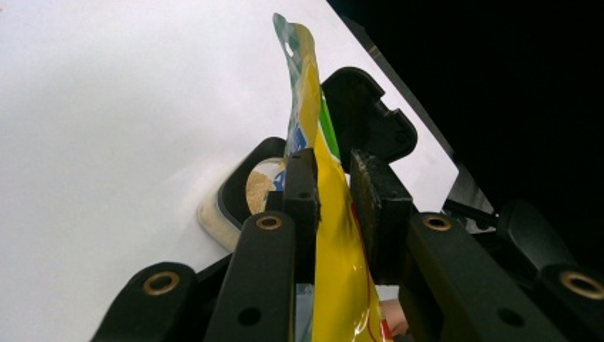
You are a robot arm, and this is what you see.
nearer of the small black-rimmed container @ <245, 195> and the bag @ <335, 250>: The bag
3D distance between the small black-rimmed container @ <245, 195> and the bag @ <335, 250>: 13.3 centimetres
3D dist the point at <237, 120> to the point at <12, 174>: 17.8 centimetres
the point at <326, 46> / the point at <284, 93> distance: 11.1 centimetres
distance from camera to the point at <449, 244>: 6.7 centimetres
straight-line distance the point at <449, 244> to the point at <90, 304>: 24.7 centimetres
